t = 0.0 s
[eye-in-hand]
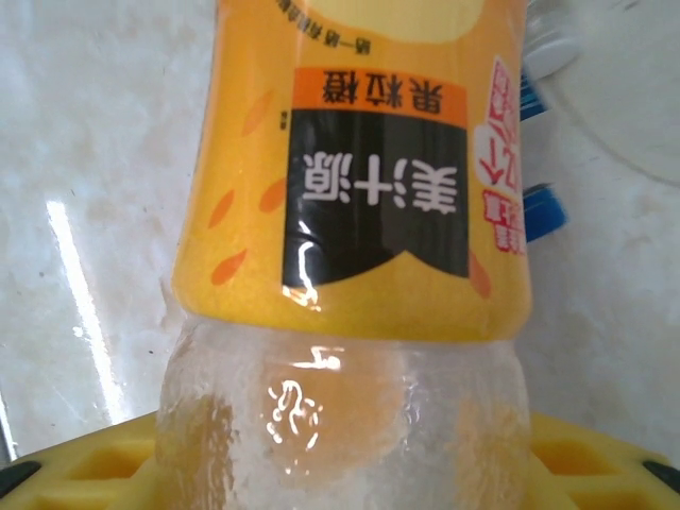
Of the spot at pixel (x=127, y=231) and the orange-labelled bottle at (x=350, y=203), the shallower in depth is the orange-labelled bottle at (x=350, y=203).
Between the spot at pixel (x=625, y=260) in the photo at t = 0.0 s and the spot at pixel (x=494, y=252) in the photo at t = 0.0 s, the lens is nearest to the spot at pixel (x=494, y=252) in the photo at t = 0.0 s.
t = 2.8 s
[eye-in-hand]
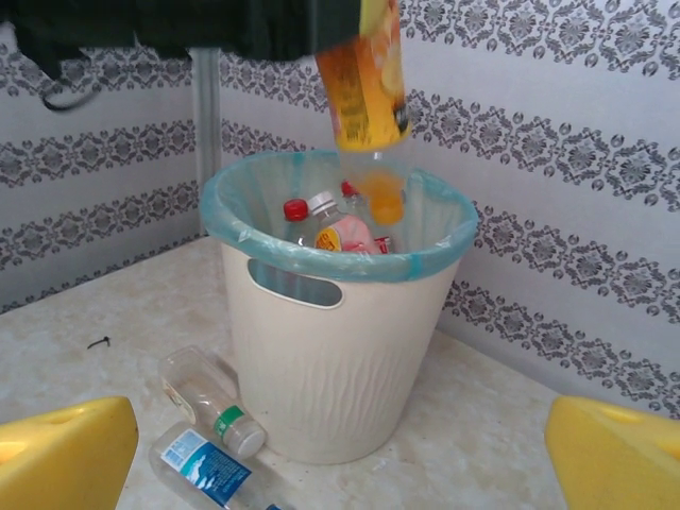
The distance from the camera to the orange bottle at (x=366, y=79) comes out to 29.3 cm.
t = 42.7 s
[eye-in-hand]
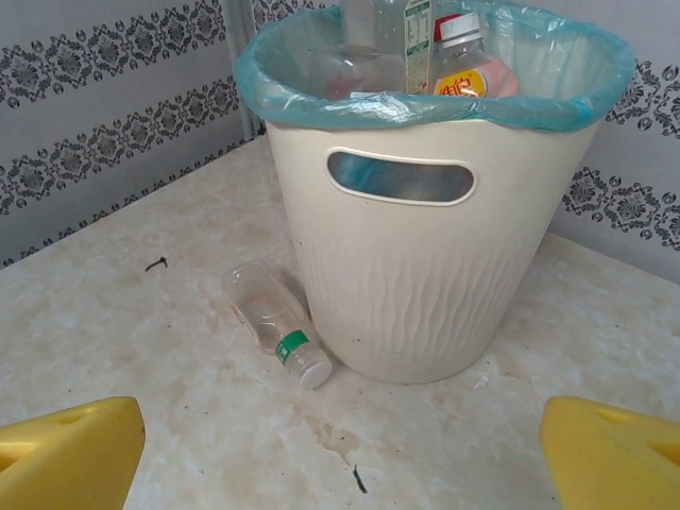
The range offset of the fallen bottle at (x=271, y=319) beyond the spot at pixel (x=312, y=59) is 8.1 cm.
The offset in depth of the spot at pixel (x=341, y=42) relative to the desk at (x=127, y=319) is -12.1 cm.
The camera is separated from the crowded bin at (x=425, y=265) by 29.7 cm.
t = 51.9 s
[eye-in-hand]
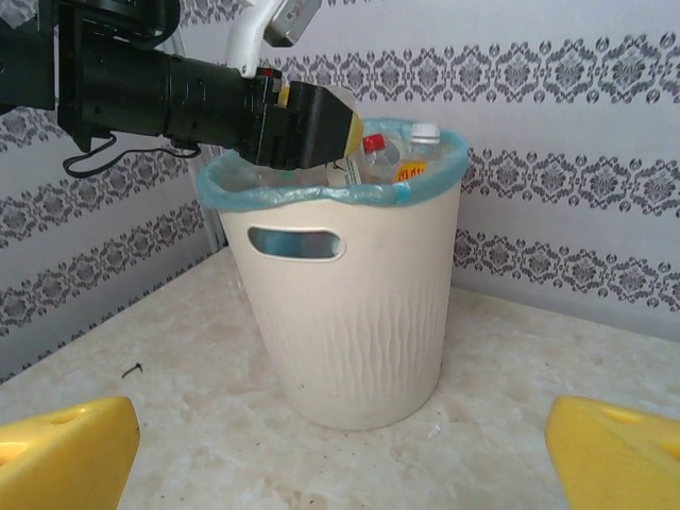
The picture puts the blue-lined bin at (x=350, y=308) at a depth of 36.9 cm.
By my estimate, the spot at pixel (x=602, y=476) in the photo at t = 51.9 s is 7.6 cm from the camera.
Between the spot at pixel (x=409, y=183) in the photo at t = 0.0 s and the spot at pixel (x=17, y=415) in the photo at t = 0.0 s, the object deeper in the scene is the spot at pixel (x=17, y=415) in the photo at t = 0.0 s.
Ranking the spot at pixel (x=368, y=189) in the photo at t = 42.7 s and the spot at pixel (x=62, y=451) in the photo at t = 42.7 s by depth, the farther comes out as the spot at pixel (x=368, y=189) in the photo at t = 42.7 s.
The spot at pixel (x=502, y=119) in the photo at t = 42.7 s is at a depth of 21.4 cm.
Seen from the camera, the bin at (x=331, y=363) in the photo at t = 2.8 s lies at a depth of 38.5 cm.
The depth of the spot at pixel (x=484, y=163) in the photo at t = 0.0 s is 7.1 cm.
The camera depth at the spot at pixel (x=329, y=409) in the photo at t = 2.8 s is 42.4 cm.
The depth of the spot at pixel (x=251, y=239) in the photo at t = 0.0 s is 6.5 cm.
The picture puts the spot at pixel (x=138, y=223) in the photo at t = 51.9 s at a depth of 83.1 cm.
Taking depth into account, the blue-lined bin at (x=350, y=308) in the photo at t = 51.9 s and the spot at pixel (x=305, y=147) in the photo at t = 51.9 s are 14.6 cm apart.
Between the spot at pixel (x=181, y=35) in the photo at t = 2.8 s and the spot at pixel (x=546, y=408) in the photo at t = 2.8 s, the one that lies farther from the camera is the spot at pixel (x=546, y=408) in the photo at t = 2.8 s.
